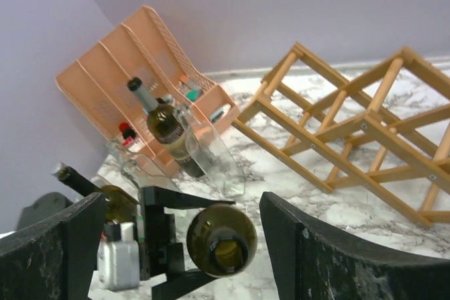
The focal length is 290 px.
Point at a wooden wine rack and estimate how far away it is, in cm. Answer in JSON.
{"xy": [379, 125], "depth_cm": 33.6}
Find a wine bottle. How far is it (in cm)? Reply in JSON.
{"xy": [122, 203], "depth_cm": 53.5}
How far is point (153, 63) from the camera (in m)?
0.858
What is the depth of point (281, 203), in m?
0.124
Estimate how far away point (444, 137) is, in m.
0.361
